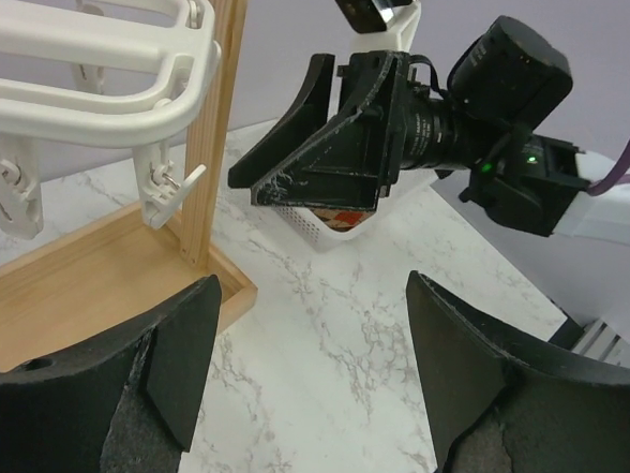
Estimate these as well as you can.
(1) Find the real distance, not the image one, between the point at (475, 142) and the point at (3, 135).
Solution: Around 29.7 cm, point to point.
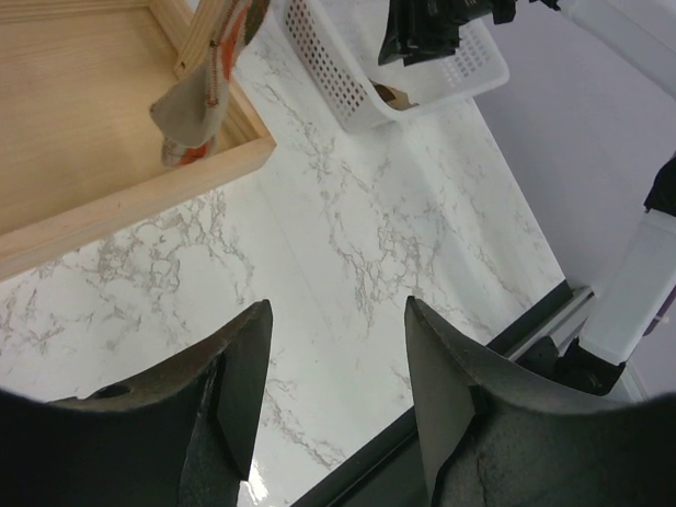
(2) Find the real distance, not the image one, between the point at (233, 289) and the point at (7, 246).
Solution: Around 19.4 cm, point to point.
